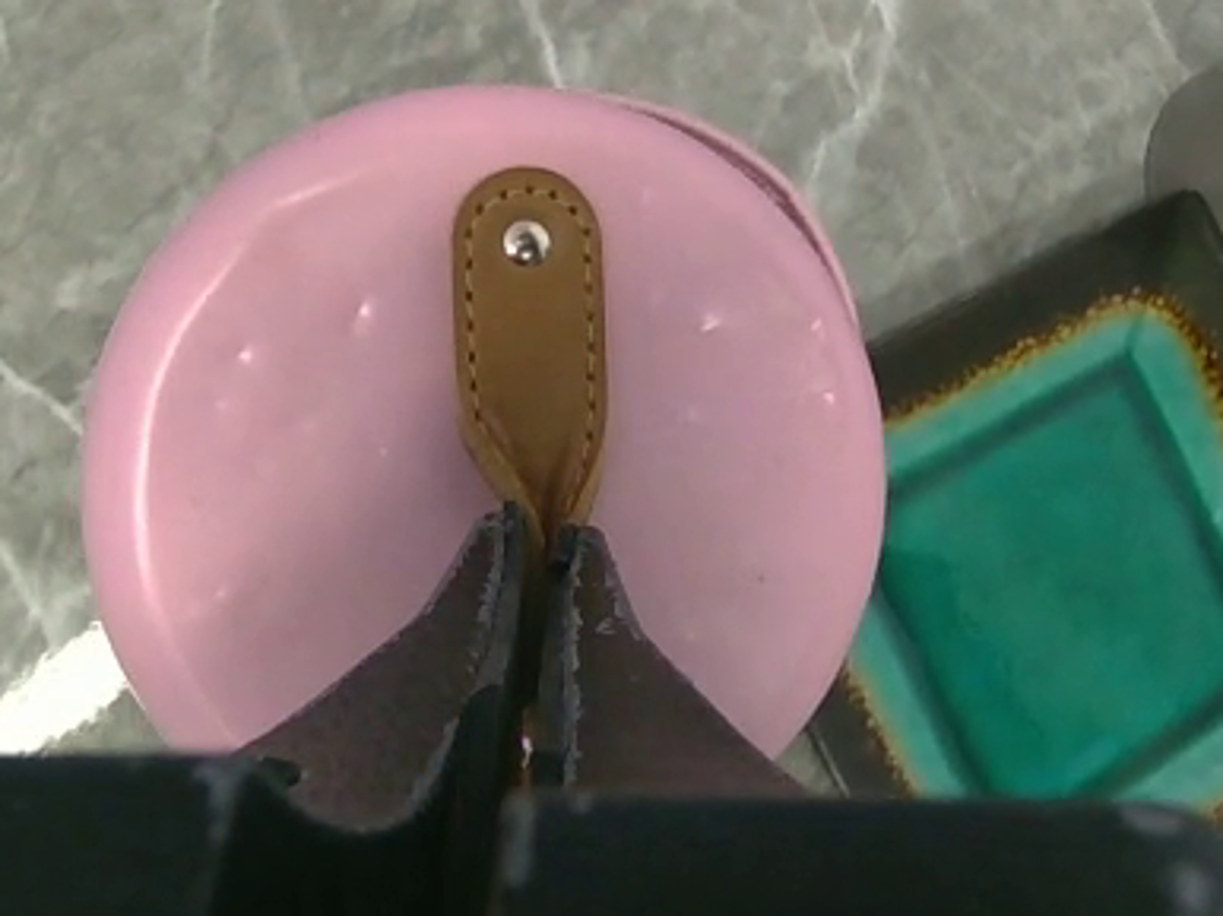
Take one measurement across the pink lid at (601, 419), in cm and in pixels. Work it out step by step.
Actual size ≈ 10.0 cm
Edge pixels: (90, 416), (879, 421)
Size in pixels = √((879 - 90)² + (421 - 416)²) = 789 px
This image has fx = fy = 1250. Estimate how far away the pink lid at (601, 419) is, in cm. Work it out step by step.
Distance from the camera = focal length × actual size / size in pixels = 1250 × 10.0 / 789 = 15.8 cm
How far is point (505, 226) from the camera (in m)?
0.15
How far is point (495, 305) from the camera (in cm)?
15.2
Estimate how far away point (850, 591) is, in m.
0.17
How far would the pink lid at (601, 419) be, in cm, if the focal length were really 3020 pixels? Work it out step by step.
Distance from the camera = focal length × actual size / size in pixels = 3020 × 10.0 / 789 = 38.3 cm
